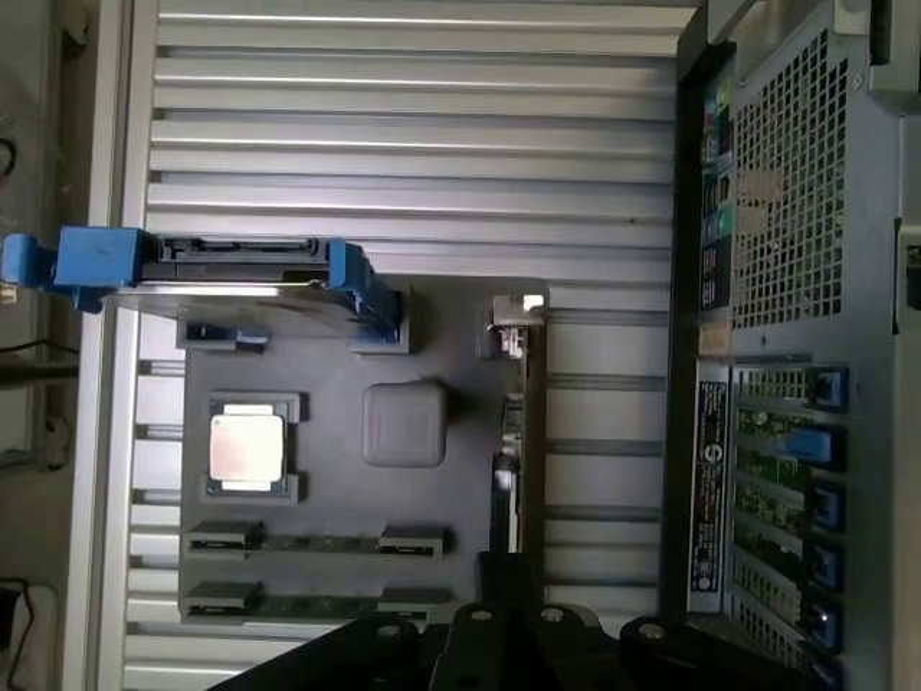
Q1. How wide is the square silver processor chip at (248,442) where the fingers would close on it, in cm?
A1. 4.2 centimetres.

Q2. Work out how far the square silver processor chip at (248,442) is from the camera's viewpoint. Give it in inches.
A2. 12.7 inches.

